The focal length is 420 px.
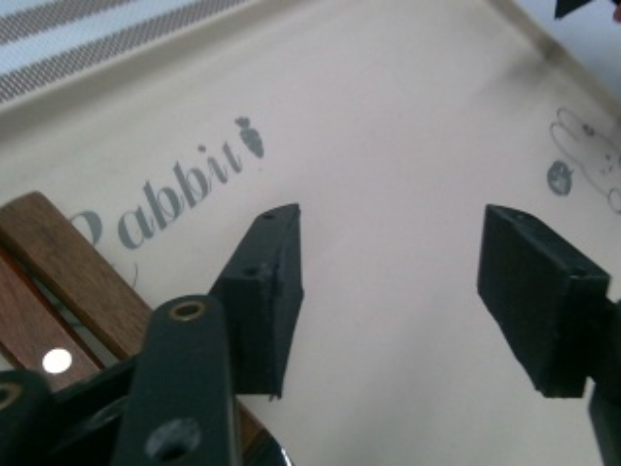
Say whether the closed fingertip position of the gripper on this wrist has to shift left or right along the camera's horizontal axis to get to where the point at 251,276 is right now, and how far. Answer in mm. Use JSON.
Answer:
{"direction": "left", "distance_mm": 31}

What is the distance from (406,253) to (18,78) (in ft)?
0.526

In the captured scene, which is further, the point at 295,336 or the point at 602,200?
the point at 602,200

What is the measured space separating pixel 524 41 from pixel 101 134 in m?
0.298

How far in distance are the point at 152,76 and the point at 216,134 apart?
33mm

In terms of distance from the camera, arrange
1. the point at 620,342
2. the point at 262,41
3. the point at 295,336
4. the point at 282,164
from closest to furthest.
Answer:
the point at 620,342, the point at 295,336, the point at 282,164, the point at 262,41

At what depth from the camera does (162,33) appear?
0.625 feet

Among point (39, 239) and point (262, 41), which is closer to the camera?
point (39, 239)

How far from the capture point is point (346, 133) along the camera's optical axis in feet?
0.653

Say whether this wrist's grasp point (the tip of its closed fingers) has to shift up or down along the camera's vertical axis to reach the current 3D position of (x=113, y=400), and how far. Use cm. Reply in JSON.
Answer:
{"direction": "down", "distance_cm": 2.4}

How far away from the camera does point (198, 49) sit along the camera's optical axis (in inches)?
7.31

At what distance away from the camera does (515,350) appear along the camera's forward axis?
8.9cm

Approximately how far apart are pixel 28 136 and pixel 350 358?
0.131m

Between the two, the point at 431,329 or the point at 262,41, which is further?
the point at 262,41

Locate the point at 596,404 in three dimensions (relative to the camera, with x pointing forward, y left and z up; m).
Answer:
(0.070, -0.051, -0.031)

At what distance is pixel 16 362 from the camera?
112mm

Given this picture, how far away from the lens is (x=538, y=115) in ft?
0.879

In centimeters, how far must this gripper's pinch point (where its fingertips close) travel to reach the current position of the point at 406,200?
8.9

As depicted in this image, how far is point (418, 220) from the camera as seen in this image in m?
0.192

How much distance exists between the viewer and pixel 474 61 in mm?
268

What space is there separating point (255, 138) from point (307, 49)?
6.7cm

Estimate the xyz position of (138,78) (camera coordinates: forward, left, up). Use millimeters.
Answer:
(169, 66, 60)

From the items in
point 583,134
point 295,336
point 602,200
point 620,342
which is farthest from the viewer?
point 583,134

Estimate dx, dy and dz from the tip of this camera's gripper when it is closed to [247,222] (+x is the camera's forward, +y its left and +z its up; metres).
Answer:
(0.052, 0.044, 0.006)

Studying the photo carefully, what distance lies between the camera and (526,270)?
0.084 meters

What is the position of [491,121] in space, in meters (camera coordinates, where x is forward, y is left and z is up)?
(0.246, -0.110, 0.068)

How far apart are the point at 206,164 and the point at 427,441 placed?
132 mm
